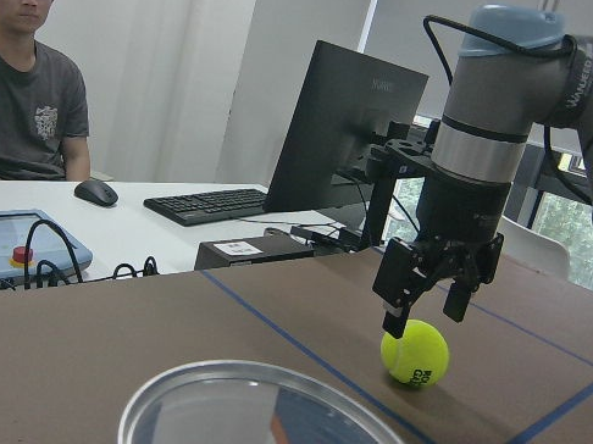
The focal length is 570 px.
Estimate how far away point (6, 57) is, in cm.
155.2
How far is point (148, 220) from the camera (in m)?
1.236
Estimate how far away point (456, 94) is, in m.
0.486
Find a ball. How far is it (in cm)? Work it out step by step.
Pixel: (414, 358)
Endpoints: (388, 370), (444, 339)
Apparent size = sqrt((444 - 388)**2 + (370 - 339)**2) = 64 px
Real size ~ 6.6 cm
Depth = focal length * real size / apparent size = 570 * 6.6 / 64 = 58.8 cm
